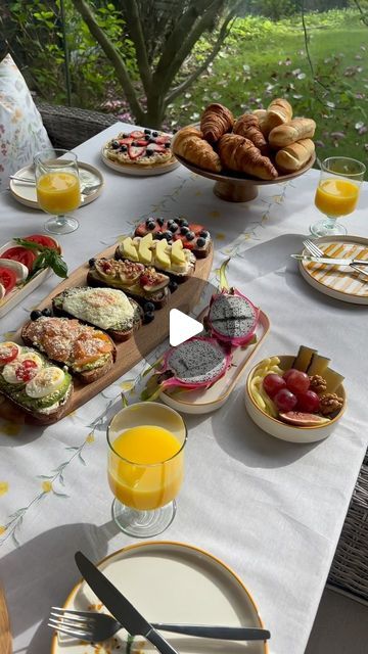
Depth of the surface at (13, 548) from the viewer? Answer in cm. 91.2 centimetres from the camera.
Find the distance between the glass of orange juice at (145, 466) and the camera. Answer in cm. About 85.7 centimetres from the camera.
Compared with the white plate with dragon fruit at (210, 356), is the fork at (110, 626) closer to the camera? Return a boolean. True
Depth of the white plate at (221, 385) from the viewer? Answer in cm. Estimated at 109.1 centimetres.
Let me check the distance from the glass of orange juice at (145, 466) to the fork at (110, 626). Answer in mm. About 161 millimetres apart.
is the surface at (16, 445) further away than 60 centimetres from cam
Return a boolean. True
